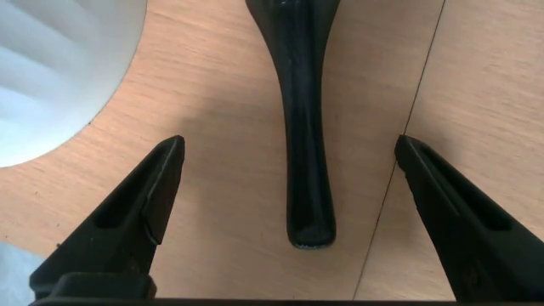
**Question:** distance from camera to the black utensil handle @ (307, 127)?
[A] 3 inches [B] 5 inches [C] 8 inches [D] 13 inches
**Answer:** B

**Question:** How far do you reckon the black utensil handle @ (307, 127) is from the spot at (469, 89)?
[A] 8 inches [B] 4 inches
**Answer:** B

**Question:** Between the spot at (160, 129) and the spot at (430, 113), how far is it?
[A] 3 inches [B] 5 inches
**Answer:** B

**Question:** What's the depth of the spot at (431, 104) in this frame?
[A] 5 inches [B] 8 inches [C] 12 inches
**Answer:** A

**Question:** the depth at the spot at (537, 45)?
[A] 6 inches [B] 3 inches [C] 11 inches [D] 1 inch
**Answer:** A

